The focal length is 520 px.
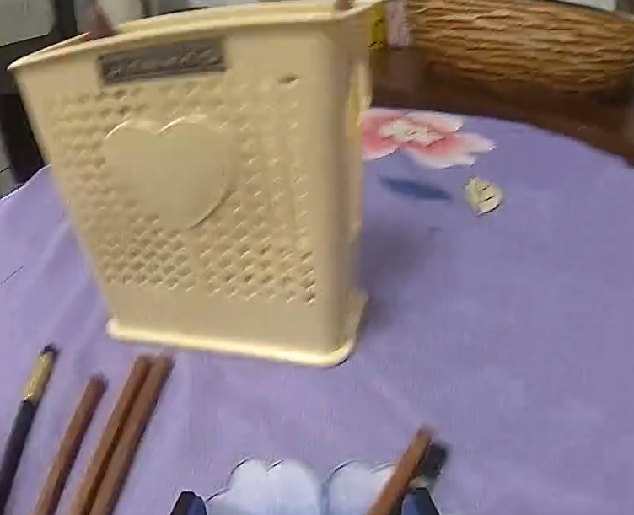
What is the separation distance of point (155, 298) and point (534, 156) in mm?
366

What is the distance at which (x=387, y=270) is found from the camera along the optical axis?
297 mm

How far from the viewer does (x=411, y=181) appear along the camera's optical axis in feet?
1.306

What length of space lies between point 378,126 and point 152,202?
0.343m

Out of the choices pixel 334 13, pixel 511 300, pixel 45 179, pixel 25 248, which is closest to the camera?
pixel 334 13

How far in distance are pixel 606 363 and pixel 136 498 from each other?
222 millimetres

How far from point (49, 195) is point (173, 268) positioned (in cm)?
28.3

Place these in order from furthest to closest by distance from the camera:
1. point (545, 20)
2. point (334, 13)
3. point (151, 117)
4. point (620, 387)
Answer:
point (545, 20)
point (620, 387)
point (151, 117)
point (334, 13)

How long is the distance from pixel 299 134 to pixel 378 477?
0.128 meters

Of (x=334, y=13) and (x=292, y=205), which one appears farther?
(x=292, y=205)

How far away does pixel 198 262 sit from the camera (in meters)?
0.221

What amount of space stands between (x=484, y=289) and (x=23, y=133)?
0.935 meters

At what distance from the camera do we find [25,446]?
0.199m

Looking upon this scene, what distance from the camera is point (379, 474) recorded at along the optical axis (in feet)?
0.598

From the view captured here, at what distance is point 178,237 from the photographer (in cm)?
21.6

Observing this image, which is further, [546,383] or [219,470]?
[546,383]

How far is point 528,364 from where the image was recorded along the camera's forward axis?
0.226 m

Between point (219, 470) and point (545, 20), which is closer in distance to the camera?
point (219, 470)

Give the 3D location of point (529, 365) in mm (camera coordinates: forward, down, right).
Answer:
(225, 47, 100)

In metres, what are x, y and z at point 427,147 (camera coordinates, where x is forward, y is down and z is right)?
(0.460, -0.103, 0.100)

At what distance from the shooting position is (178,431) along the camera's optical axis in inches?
8.06

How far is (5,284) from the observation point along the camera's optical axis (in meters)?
0.318

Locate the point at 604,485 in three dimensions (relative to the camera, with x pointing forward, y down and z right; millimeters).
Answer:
(165, 83, 114)
